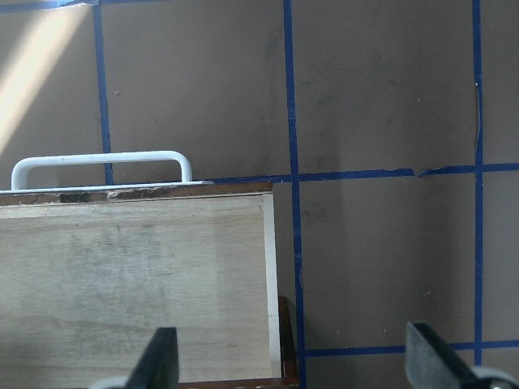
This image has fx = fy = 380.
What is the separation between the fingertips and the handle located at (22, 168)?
Approx. 0.309 m

